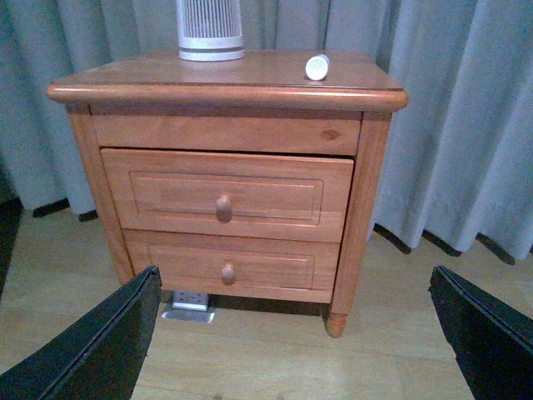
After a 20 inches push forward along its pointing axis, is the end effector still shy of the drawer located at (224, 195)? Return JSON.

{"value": false}

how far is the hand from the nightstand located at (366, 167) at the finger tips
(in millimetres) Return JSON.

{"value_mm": 397}

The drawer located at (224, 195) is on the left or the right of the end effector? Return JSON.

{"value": "left"}

